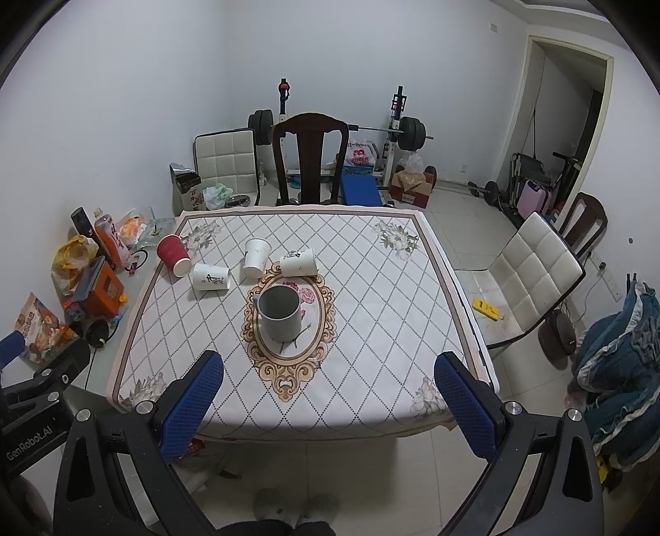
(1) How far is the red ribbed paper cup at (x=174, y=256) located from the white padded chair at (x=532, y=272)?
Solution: approximately 1.340 m
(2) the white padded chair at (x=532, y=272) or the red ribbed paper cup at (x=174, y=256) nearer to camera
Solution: the red ribbed paper cup
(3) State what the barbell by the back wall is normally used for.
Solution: Lifting weights for exercise.
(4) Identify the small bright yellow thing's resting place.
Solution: The seat of a white padded chair.
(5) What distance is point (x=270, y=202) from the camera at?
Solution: approximately 2.188 m
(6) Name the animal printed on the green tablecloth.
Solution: The tablecloth is white, with no animal visible.
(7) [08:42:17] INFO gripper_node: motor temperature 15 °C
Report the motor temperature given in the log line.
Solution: 15 °C
